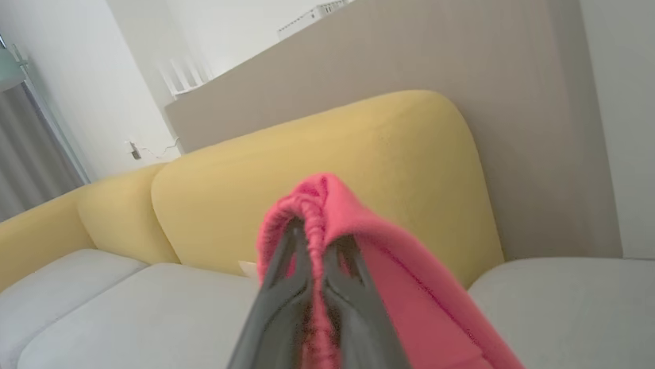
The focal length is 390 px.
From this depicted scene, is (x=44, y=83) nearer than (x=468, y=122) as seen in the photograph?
No

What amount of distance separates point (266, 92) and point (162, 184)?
0.51 metres

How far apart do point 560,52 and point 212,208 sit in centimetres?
92.0

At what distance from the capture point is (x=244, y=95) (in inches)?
51.40

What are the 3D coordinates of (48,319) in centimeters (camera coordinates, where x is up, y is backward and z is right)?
(-47.1, -128.4, -97.4)

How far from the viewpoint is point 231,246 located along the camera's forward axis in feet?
3.72

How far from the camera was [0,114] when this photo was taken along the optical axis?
287.8cm

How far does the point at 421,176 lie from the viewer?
0.68m

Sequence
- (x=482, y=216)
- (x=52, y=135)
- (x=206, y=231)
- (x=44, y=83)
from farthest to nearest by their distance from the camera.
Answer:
(x=52, y=135), (x=44, y=83), (x=206, y=231), (x=482, y=216)

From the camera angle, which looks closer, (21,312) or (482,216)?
(482,216)

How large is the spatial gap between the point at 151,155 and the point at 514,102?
180.7 cm

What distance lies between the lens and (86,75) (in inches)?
83.42

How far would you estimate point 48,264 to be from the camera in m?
2.15

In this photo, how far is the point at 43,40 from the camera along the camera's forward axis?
2.35 meters

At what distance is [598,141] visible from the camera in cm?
86.1

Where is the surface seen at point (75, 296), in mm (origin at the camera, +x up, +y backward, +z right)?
(-425, -1414, -961)

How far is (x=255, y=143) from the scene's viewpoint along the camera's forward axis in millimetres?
979

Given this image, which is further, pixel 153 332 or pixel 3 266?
pixel 3 266

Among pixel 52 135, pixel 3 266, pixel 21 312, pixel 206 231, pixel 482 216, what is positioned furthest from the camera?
pixel 52 135

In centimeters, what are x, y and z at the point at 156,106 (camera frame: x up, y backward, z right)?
(35.8, -174.3, -77.8)

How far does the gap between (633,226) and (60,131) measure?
3557 mm

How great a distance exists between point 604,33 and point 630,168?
1.053 feet

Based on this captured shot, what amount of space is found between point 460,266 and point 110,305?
1.03 metres
